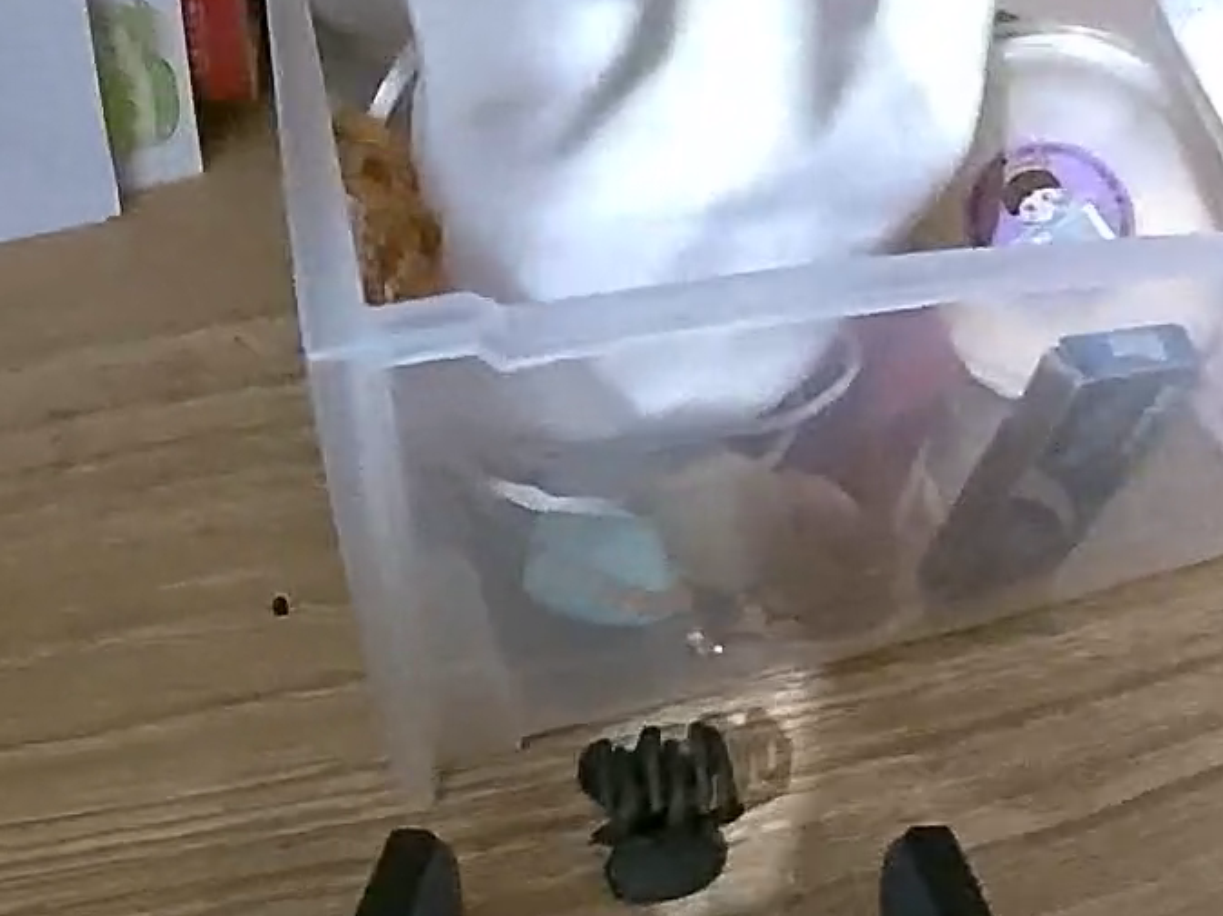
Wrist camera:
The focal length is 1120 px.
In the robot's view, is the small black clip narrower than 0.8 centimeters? No.
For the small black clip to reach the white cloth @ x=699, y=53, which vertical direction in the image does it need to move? Up.
